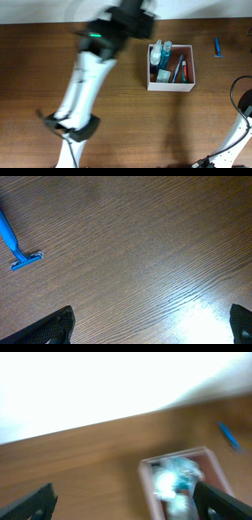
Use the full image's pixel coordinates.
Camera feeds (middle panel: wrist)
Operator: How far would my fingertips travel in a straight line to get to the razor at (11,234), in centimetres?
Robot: 21.5 centimetres.
